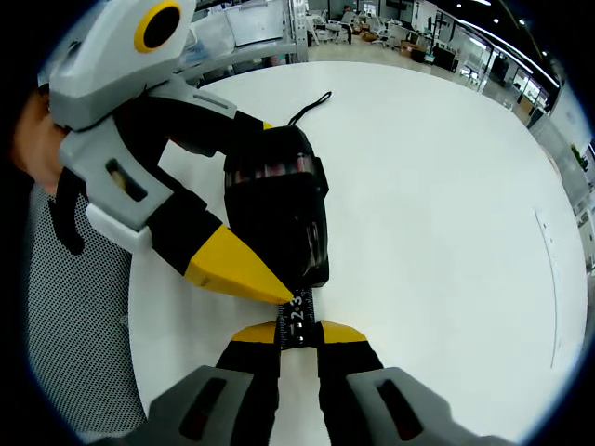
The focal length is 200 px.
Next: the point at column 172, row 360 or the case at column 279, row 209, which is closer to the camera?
The case at column 279, row 209.
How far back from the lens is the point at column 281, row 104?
About 24 cm.
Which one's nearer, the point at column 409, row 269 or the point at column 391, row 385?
The point at column 391, row 385.
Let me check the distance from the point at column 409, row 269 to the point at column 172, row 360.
About 21 cm.
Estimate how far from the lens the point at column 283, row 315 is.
About 11 cm.
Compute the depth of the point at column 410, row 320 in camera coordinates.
About 12 cm.
